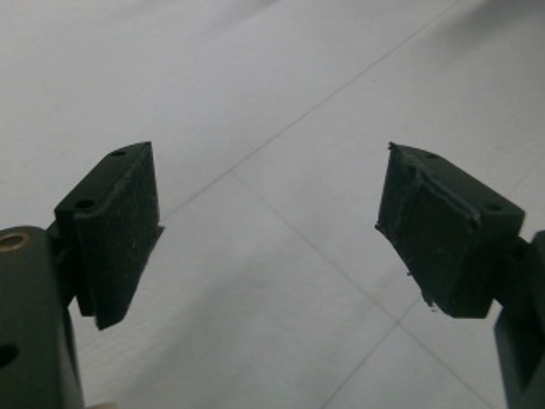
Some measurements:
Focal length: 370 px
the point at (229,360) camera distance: 4.9 inches
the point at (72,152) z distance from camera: 6.7 inches
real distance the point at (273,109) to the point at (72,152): 4.0 inches
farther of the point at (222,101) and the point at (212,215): The point at (222,101)
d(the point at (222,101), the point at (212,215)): 2.7 inches
